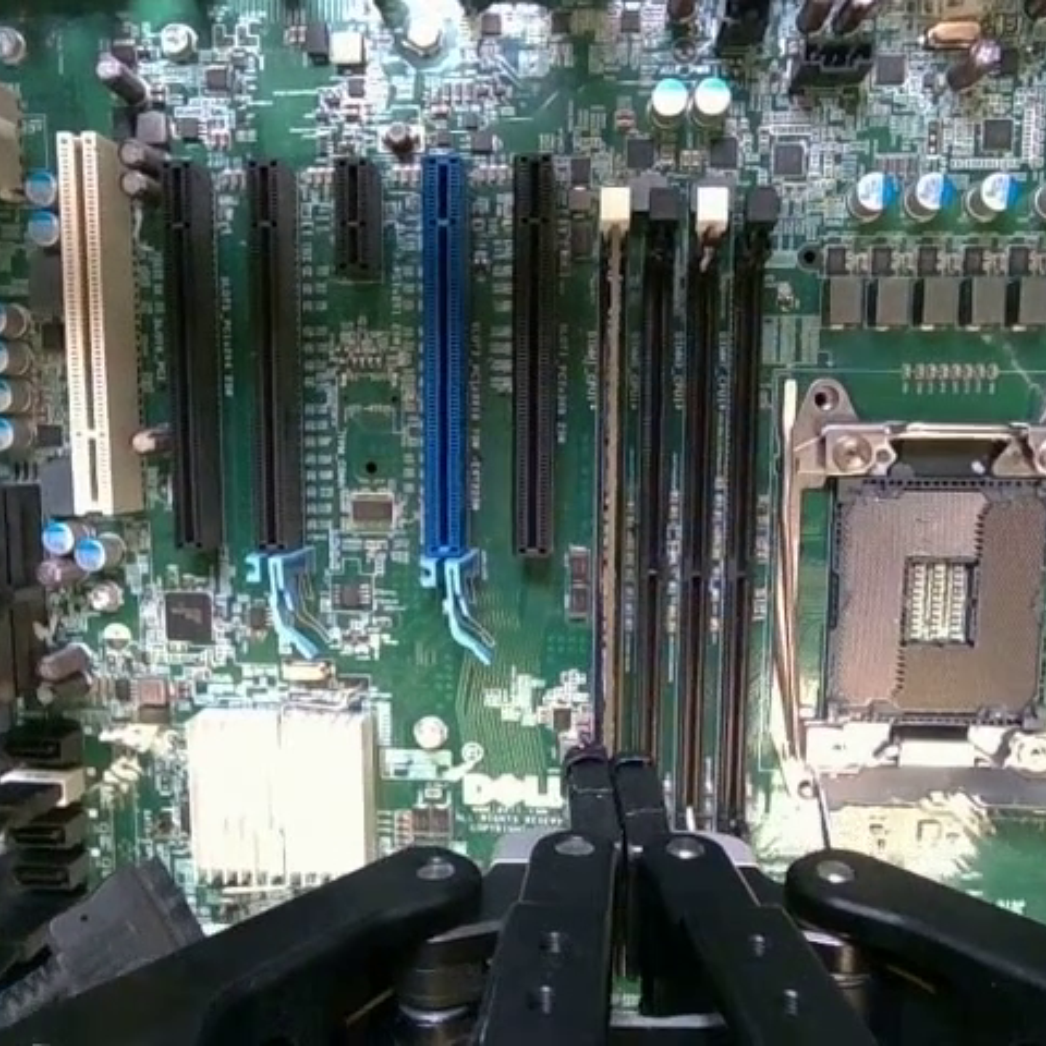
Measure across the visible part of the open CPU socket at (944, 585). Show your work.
True span ≈ 8.0 cm
Edge pixels: (943, 765), (946, 422)
Span in the image = √((946 - 943)² + (765 - 422)²) = 343 px
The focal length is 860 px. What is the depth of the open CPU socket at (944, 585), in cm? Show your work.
Distance from the camera = focal length · true span / span in the image = 860 · 8.0 / 343 = 20.1 cm
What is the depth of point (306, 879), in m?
0.21
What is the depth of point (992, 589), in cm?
19.9
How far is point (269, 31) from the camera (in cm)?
19.8
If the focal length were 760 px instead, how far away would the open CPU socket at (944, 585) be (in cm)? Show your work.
Distance from the camera = focal length · true span / span in the image = 760 · 8.0 / 343 = 17.7 cm
